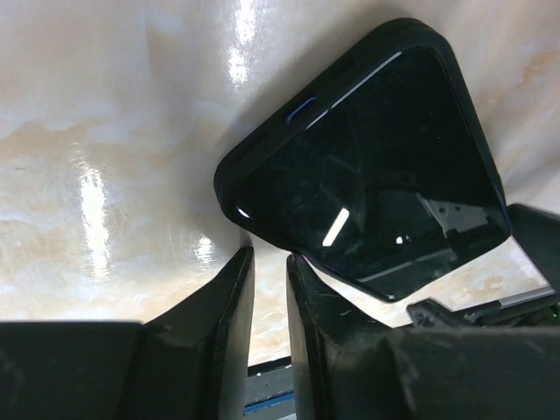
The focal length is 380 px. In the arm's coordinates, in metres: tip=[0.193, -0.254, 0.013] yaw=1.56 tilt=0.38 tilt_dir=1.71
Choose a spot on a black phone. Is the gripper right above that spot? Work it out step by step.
Black phone: at (360, 179)
Where the gripper would land: (262, 249)
Gap right in the image ≈ 0.030 m
Gap up in the image ≈ 0.037 m
Image right, in the arm's axes = (cos(yaw), sin(yaw)) = (cos(1.56), sin(1.56)) = (0.011, 1.000)
Image up, in the arm's axes = (-sin(yaw), cos(yaw)) = (-1.000, 0.011)
Move = gap right * image right + gap up * image up = 0.030 * (0.011, 1.000) + 0.037 * (-1.000, 0.011) = (-0.037, 0.030) m
Target = tip + move = (0.193, -0.254) + (-0.037, 0.030) = (0.156, -0.224) m
Distance to move = sqrt((-0.037)^2 + 0.030^2) = 0.048 m
Lined up (within 0.02 m)? 0.048 >= 0.02, so no
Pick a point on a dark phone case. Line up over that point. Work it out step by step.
Dark phone case: at (403, 34)
Where the gripper would land: (262, 249)
Gap right in the image ≈ 0.034 m
Gap up in the image ≈ 0.083 m
Image right, in the arm's axes = (cos(yaw), sin(yaw)) = (cos(1.56), sin(1.56)) = (0.011, 1.000)
Image up, in the arm's axes = (-sin(yaw), cos(yaw)) = (-1.000, 0.011)
Move = gap right * image right + gap up * image up = 0.034 * (0.011, 1.000) + 0.083 * (-1.000, 0.011) = (-0.083, 0.035) m
Target = tip + move = (0.193, -0.254) + (-0.083, 0.035) = (0.110, -0.219) m
Distance to move = sqrt((-0.083)^2 + 0.035^2) = 0.090 m
Lined up before moving (within 0.02 m)? 0.090 >= 0.02, so no
